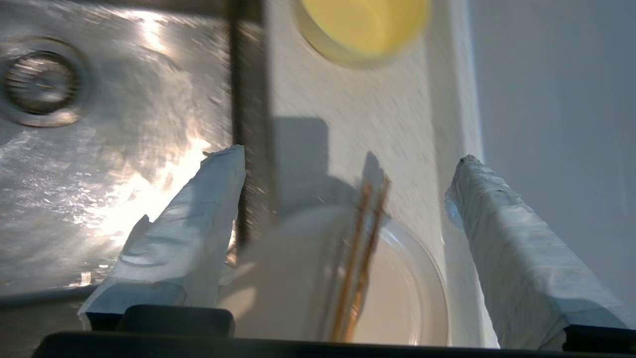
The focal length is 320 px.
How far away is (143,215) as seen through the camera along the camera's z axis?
1.415 ft

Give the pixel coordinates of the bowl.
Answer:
[362,25]

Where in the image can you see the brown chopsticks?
(360, 248)

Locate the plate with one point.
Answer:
(398,299)
